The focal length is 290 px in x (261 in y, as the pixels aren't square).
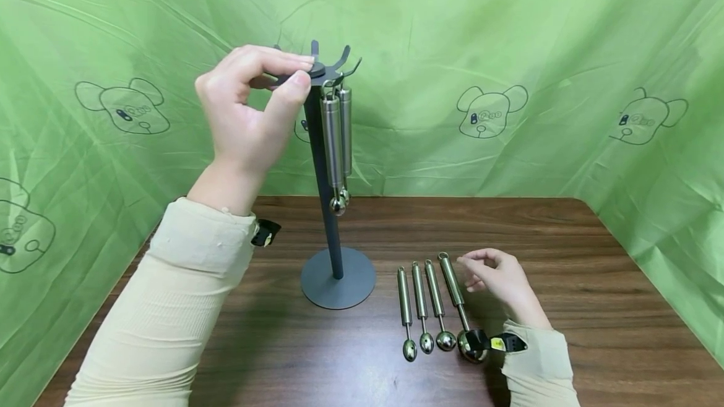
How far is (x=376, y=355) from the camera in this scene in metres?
0.44

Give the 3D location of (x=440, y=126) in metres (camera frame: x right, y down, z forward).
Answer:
(0.147, -0.159, 0.538)

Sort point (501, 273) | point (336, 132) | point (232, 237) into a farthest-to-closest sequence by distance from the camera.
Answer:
1. point (501, 273)
2. point (336, 132)
3. point (232, 237)

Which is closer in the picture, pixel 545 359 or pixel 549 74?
pixel 545 359

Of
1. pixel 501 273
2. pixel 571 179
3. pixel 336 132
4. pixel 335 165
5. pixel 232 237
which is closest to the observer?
pixel 232 237

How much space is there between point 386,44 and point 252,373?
56.3 cm

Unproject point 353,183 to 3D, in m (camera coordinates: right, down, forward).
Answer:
(-0.018, -0.050, 0.647)

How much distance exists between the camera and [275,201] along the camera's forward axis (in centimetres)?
68.9

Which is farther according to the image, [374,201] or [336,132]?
[374,201]

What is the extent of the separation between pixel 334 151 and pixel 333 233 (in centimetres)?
18.2

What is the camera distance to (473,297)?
1.768ft

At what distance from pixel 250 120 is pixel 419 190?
52.2cm

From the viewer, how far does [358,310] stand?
1.609ft

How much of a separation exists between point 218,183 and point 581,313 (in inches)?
23.67

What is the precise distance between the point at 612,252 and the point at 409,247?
425 millimetres

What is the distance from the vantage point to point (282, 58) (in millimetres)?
217

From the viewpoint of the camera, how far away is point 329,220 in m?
0.40

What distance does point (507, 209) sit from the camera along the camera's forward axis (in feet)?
2.24

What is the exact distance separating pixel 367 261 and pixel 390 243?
66 mm

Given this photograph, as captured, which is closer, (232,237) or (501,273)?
(232,237)

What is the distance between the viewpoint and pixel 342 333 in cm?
46.1

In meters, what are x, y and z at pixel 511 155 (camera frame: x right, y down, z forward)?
(0.317, -0.112, 0.608)

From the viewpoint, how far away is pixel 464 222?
637mm
